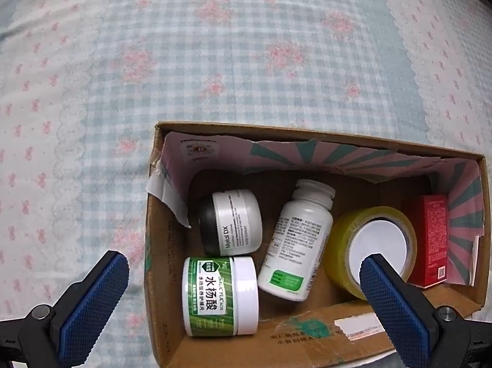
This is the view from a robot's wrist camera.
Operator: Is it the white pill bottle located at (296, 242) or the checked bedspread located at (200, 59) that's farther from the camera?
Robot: The checked bedspread.
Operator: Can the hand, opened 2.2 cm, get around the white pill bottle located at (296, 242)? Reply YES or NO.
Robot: NO.
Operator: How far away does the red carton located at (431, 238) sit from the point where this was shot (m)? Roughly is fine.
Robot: 0.24 m.
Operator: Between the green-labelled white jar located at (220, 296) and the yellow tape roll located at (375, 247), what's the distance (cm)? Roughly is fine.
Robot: 15 cm.
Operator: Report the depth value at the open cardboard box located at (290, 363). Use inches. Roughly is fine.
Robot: 6 in.
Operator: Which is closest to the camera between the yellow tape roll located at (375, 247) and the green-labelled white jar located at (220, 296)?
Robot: The green-labelled white jar.
